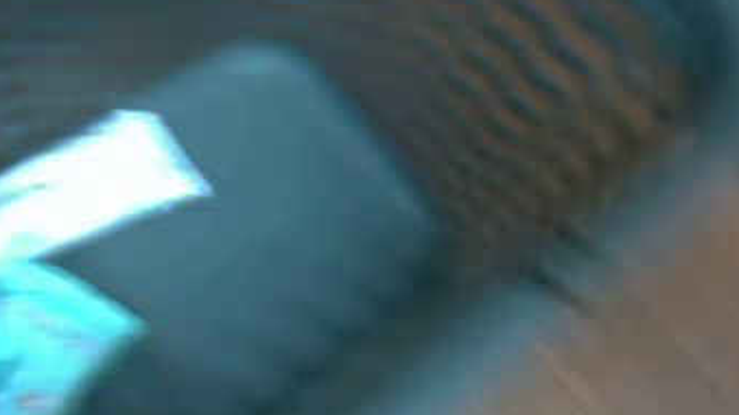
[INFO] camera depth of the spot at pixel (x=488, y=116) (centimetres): 41.8
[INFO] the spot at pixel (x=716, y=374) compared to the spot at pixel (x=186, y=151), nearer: spot at pixel (x=186, y=151)
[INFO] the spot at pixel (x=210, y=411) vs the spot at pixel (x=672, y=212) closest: spot at pixel (x=672, y=212)
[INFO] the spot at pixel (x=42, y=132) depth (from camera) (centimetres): 43.7
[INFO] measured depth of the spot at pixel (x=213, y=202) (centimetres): 47.3
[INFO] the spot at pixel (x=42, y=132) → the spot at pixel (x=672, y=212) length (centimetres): 36.5
